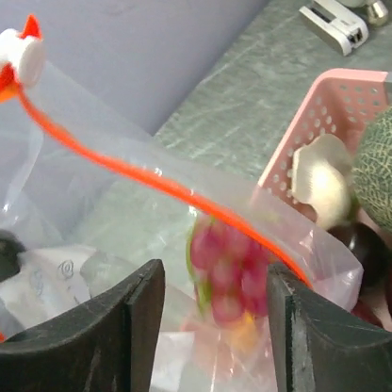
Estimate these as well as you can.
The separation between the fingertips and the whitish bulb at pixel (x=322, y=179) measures 22.1 centimeters.
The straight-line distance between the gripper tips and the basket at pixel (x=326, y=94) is 27.4 centimeters.
